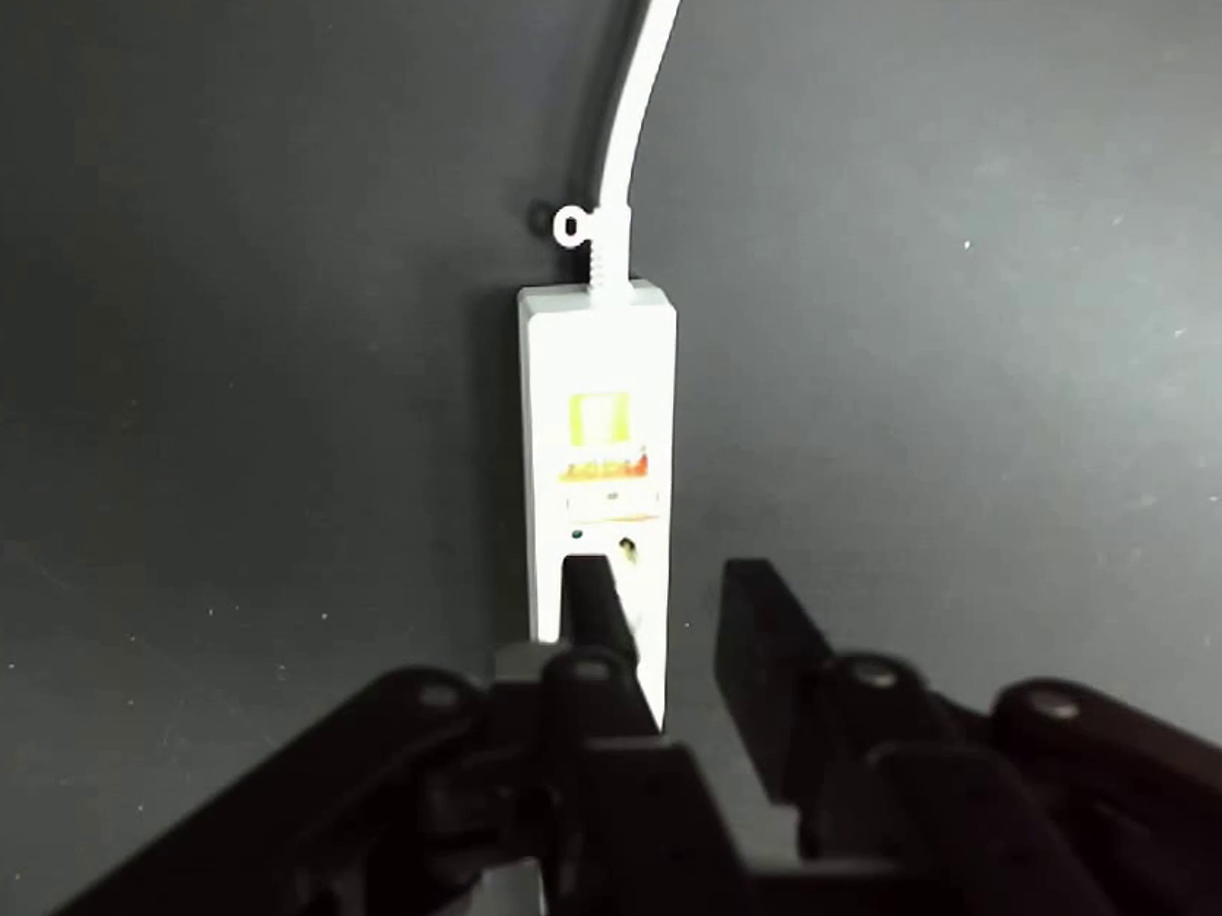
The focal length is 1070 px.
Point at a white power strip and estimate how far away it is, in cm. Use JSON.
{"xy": [593, 341], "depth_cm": 35.6}
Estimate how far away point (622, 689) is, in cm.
12.5
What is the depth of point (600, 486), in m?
0.380
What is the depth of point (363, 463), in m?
0.411
